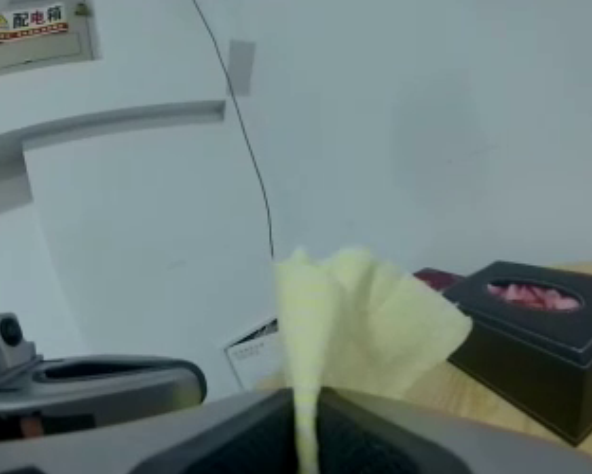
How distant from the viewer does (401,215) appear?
2.327 ft

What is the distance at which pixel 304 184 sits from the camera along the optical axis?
0.93m

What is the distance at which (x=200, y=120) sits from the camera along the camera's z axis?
3.073 ft

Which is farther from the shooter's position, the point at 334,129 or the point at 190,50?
the point at 190,50

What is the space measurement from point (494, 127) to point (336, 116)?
41.3cm

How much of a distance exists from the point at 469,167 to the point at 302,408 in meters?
0.63

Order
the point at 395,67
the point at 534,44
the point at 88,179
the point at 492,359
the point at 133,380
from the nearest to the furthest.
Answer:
1. the point at 133,380
2. the point at 492,359
3. the point at 534,44
4. the point at 395,67
5. the point at 88,179

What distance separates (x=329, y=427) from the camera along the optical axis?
0.284 feet

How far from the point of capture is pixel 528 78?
414 mm

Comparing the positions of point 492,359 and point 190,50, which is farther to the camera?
point 190,50

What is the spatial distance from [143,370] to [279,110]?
93.2cm

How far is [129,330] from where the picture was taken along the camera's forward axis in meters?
0.71

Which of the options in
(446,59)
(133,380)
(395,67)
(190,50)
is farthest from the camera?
(190,50)

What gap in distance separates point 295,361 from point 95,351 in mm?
812

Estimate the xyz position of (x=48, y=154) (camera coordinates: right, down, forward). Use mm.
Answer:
(-676, -230, 631)

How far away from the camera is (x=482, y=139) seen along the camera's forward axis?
1.700 ft

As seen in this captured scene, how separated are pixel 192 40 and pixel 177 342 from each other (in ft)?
3.38

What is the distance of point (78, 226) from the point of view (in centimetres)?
67.1

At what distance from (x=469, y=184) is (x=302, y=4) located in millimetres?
703

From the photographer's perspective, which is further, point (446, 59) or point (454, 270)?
point (454, 270)

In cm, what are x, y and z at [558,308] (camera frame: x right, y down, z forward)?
(23.4, 6.2, 19.6)

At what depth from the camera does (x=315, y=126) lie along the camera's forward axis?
0.83 m

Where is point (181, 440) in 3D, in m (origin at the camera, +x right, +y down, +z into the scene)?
(-0.029, 0.050, 0.059)
